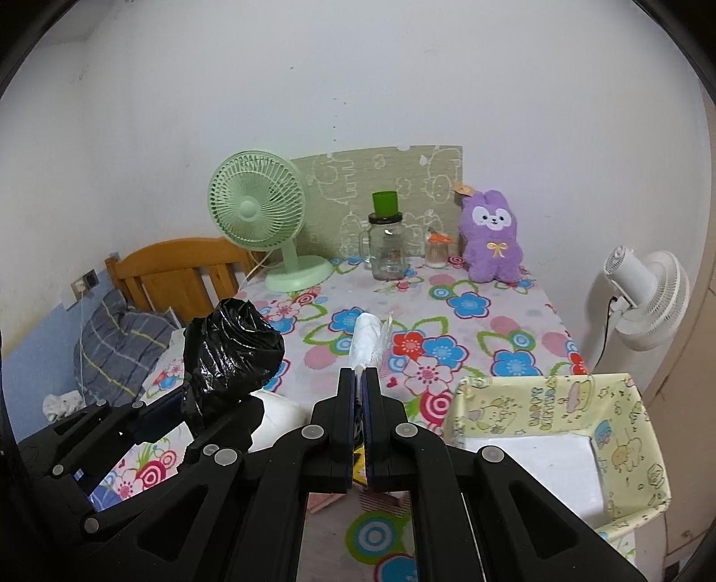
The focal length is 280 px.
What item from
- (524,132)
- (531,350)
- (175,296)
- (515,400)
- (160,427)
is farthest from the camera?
(175,296)

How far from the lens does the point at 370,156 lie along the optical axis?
1.932 feet

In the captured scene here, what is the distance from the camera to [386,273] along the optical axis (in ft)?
1.919

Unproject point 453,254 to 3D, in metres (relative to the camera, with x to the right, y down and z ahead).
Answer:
(0.249, -0.133, 0.670)

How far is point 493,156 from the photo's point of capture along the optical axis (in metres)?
0.521

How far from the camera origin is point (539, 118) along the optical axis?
430 mm

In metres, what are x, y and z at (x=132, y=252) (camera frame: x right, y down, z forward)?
(-0.982, -0.240, 0.903)

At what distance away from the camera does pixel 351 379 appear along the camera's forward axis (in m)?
0.108

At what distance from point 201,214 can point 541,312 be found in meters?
0.950

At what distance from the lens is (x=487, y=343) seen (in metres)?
0.386

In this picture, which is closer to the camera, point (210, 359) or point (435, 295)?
point (210, 359)

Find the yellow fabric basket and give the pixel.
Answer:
(627, 430)

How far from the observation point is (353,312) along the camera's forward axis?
508mm

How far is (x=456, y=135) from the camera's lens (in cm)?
51.7

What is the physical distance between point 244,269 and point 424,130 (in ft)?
2.061

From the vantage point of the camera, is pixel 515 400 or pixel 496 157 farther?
pixel 496 157

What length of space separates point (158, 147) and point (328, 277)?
2.525 ft

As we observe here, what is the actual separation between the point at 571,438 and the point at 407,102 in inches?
27.06
